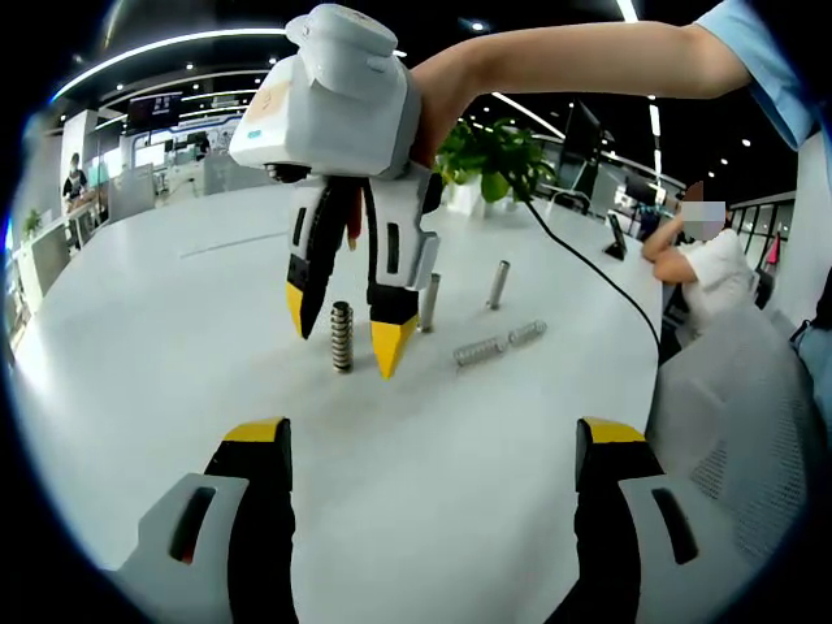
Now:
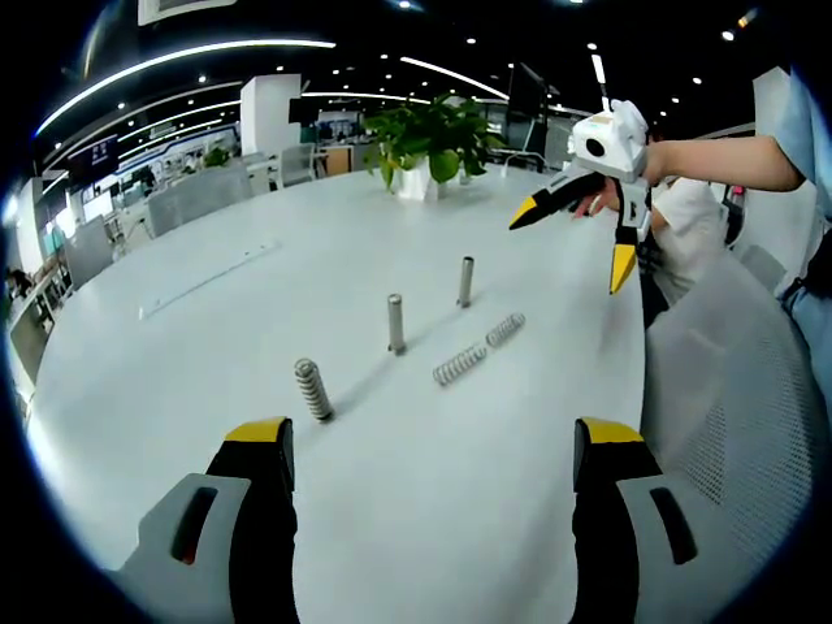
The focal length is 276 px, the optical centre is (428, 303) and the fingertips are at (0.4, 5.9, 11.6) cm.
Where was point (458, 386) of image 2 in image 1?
[476, 372]
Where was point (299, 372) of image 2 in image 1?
[335, 311]
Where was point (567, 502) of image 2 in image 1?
[569, 501]
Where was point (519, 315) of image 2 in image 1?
[542, 323]
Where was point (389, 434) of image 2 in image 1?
[403, 397]
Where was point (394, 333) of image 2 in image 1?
[425, 311]
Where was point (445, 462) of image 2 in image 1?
[452, 434]
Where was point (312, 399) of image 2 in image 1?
[339, 343]
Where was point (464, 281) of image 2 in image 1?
[497, 284]
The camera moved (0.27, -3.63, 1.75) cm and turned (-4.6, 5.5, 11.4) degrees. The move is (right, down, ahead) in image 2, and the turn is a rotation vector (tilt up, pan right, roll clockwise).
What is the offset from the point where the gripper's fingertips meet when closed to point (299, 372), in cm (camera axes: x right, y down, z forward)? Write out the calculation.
In image 1: (335, 311)
Lens distortion: too large to triangulate
Depth by eye ≈ 15.2 cm
Right of the camera ≈ -7.9 cm
Down from the camera ≈ 4.2 cm
From the fingertips = (right, down, depth) - fingertips = (-7.9, 4.2, 15.2) - (0.4, 5.9, 11.6) = (-8.3, -1.7, 3.6) cm
Between the fingers? no
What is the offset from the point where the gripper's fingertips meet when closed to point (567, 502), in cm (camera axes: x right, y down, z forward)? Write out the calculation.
In image 1: (569, 501)
Lens distortion: too large to triangulate
Depth by eye ≈ 12.9 cm
Right of the camera ≈ 9.2 cm
Down from the camera ≈ 13.2 cm
From the fingertips = (right, down, depth) - fingertips = (9.2, 13.2, 12.9) - (0.4, 5.9, 11.6) = (8.8, 7.3, 1.3) cm
Between the fingers? no
